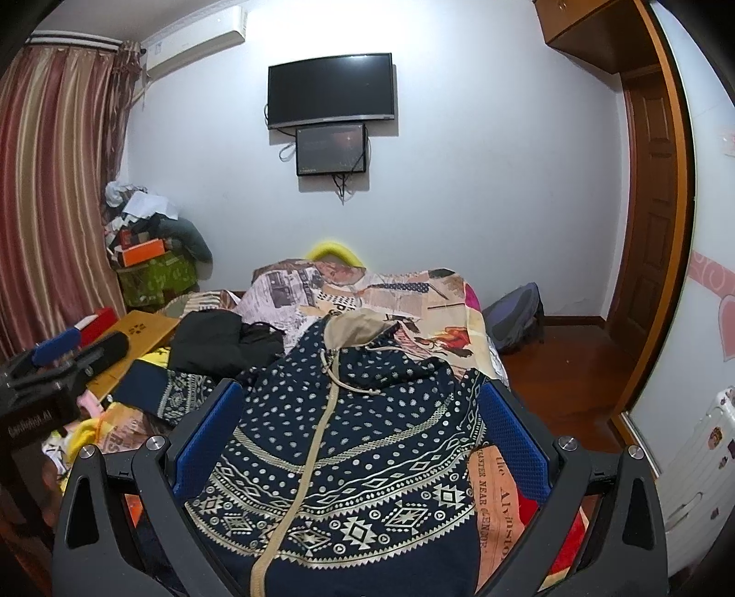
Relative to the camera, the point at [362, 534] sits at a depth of 8.5 in.
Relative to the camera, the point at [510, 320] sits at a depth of 55.9 in.
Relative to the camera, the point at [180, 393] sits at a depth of 19.8 in.
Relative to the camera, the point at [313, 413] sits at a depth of 17.4 in.
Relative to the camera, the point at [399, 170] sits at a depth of 57.2 in.
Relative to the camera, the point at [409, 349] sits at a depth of 23.0 in.
